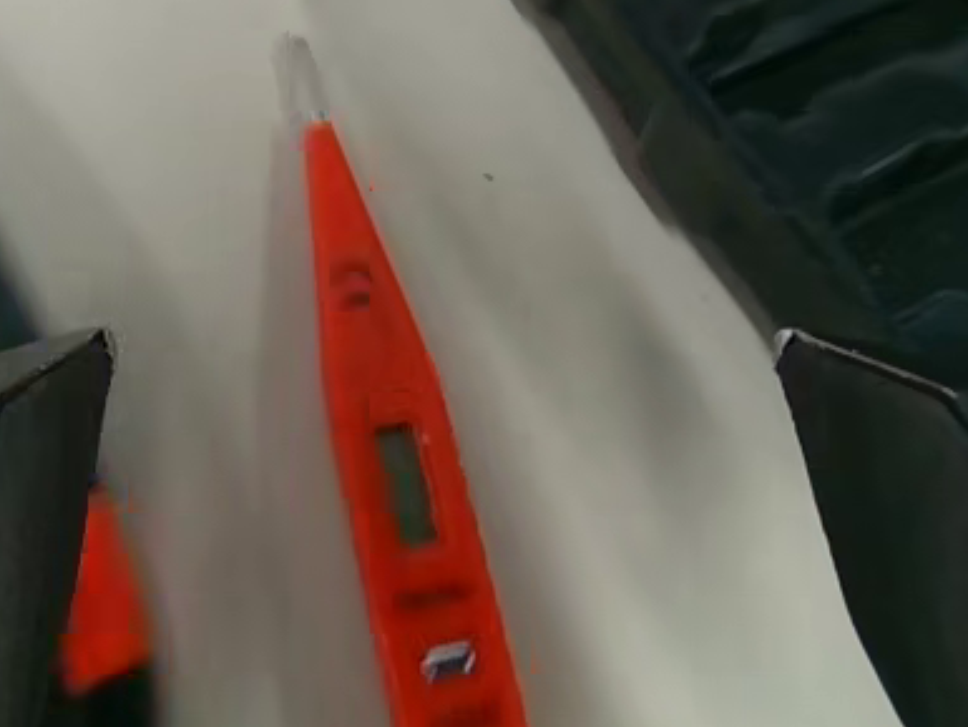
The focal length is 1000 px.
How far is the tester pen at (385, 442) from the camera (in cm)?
14.0
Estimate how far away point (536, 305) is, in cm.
15.3
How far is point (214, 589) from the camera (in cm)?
14.0
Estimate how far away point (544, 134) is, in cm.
16.3
